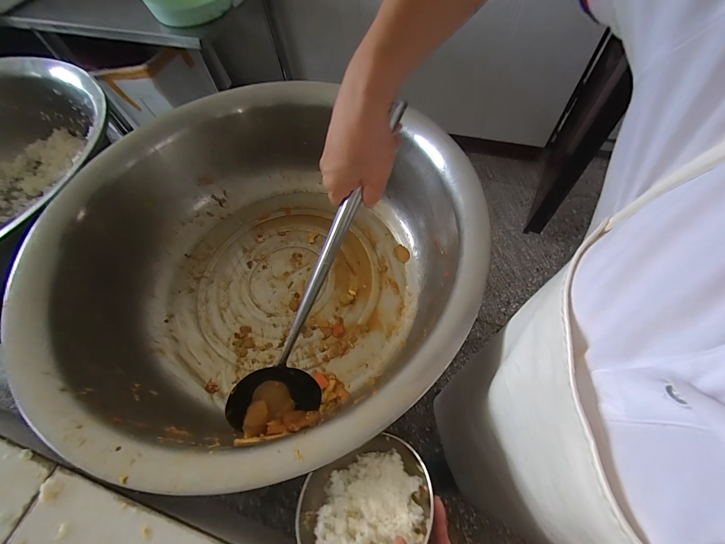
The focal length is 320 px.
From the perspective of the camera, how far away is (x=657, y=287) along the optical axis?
0.160m

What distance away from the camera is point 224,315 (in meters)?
0.716

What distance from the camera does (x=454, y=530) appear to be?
103.8 centimetres

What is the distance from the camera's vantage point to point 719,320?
0.135 meters

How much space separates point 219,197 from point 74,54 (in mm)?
1356

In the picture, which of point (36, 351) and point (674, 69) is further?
point (36, 351)

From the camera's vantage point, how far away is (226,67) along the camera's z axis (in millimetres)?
1582

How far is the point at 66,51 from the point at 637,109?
2131 mm

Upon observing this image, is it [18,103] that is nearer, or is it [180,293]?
[180,293]

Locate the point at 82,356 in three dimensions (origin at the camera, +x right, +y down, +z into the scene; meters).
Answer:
(-0.462, 0.139, 0.526)

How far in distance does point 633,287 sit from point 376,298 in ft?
1.835

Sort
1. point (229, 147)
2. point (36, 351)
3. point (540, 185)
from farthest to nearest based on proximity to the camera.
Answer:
point (540, 185) → point (229, 147) → point (36, 351)

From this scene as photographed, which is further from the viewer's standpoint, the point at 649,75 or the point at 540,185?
the point at 540,185

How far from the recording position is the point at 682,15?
16.9 centimetres

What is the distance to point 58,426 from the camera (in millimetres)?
396

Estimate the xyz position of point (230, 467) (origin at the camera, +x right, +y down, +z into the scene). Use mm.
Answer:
(-153, 226, 368)

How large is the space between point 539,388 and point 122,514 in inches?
18.14

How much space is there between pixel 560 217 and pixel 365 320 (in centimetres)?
144.0

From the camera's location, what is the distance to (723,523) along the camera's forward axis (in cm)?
12.2

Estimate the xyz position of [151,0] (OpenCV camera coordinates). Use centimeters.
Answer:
(-70.7, -91.0, 107.0)

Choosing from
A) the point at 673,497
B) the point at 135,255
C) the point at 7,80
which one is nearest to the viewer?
the point at 673,497

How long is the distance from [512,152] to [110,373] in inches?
79.58

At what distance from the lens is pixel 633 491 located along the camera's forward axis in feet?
0.514
